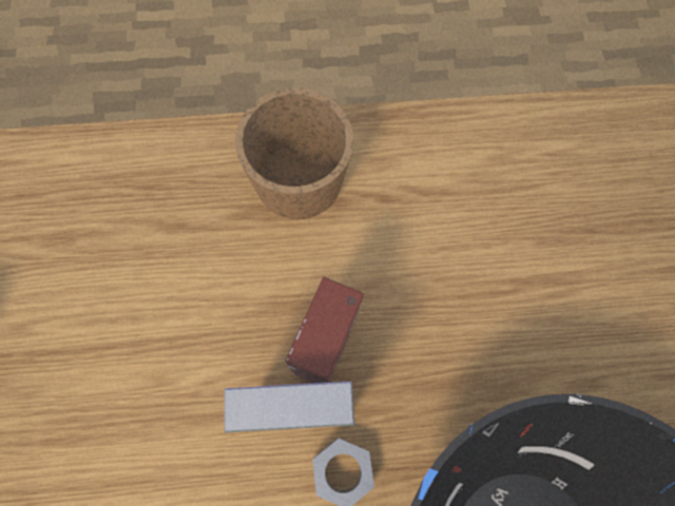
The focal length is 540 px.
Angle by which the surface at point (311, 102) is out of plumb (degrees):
5
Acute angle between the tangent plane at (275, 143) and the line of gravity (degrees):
6
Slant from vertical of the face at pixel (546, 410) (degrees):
21
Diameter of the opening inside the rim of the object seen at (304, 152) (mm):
61
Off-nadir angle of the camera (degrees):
17
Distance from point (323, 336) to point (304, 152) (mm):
162
